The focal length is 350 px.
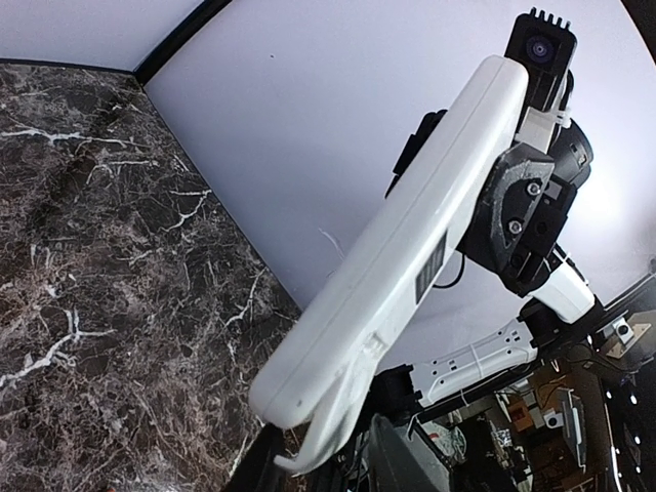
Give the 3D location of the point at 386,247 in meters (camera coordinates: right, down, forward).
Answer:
(0.016, 0.000, 0.080)

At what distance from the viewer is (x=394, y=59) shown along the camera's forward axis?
56.5 centimetres

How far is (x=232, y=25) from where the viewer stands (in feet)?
1.942

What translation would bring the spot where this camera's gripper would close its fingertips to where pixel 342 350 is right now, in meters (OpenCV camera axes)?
(0.003, -0.032, -0.018)

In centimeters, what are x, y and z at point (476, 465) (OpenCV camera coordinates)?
(150.4, 209.8, 270.1)

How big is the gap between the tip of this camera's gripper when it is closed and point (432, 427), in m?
3.533

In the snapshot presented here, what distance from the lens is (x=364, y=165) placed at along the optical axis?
0.636 m

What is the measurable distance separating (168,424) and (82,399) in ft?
0.306

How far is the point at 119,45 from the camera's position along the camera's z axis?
0.505 meters

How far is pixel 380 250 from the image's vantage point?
0.080 metres

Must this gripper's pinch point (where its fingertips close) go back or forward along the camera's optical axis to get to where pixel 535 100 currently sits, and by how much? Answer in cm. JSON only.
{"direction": "forward", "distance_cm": 6.4}

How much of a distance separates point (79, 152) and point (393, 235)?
0.454m

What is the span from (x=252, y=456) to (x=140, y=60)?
0.770 meters

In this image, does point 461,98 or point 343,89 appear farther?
point 343,89

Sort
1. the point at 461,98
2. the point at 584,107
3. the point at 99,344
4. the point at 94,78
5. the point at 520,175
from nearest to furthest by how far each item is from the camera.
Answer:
1. the point at 461,98
2. the point at 520,175
3. the point at 99,344
4. the point at 94,78
5. the point at 584,107

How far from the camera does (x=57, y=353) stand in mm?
238

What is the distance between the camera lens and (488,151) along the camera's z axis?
0.284ft

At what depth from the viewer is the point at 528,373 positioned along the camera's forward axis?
2.216 ft

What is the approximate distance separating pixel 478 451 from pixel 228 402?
350.4cm

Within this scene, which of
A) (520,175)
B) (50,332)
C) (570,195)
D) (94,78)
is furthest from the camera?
(94,78)

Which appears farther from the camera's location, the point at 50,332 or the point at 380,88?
the point at 380,88

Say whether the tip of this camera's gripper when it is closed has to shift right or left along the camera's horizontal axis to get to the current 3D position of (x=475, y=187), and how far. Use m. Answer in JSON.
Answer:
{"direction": "right", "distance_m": 0.041}

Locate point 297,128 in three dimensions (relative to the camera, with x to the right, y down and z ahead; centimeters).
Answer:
(-4.1, -22.2, 63.5)

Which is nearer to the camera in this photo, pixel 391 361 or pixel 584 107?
pixel 584 107

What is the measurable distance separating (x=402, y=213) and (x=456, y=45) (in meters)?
0.620

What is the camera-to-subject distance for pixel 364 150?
2.058ft

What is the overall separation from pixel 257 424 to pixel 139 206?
0.324 m
